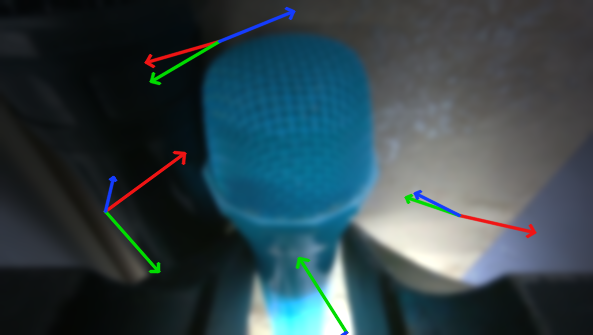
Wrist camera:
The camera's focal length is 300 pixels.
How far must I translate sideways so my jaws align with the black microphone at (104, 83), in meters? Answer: 0.035 m to the left.
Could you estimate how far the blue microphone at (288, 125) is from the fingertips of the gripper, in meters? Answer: 0.088 m.
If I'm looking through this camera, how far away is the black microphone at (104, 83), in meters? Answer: 0.056 m.
